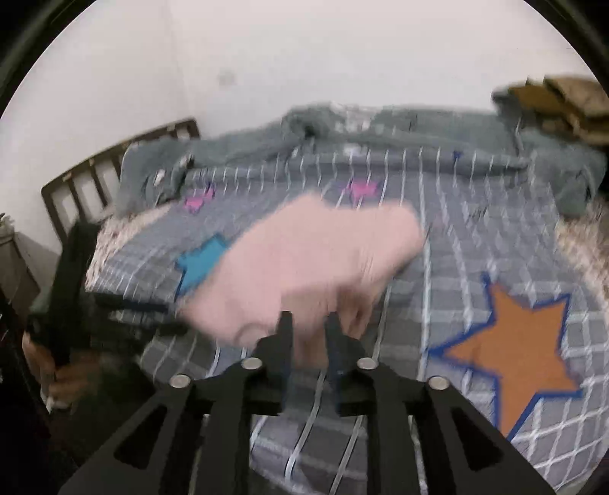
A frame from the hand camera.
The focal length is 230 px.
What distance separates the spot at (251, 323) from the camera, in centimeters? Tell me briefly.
The distance between the lens and the spot at (251, 323) is 17.6 centimeters.
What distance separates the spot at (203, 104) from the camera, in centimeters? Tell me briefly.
The distance between the lens and the spot at (203, 104) is 103.0 centimeters.
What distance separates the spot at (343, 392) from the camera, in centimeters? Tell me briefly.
The distance between the lens and the spot at (343, 392) is 7.0 centimeters.
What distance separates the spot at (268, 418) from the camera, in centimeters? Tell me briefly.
The distance between the lens and the spot at (268, 418) is 18.1 centimeters.
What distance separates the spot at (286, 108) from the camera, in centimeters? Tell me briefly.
The distance between the lens and the spot at (286, 108) is 91.1 centimeters.
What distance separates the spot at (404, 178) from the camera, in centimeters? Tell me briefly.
The distance between the lens and the spot at (404, 178) is 50.7 centimeters.
